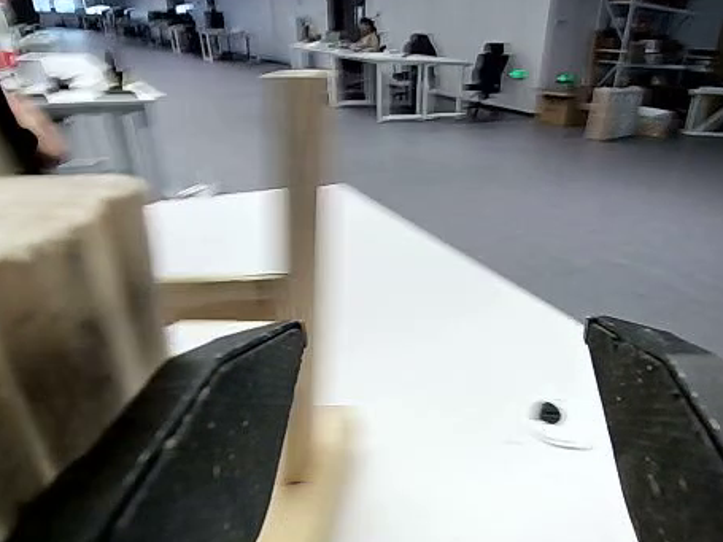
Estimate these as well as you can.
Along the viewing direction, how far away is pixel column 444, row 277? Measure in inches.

24.3in

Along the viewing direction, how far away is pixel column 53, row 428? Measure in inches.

2.6in

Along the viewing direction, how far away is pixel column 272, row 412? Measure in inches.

3.5in

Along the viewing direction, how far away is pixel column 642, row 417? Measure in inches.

2.7in

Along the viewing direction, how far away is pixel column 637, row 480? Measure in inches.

2.7in

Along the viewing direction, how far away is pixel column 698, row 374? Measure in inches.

2.4in

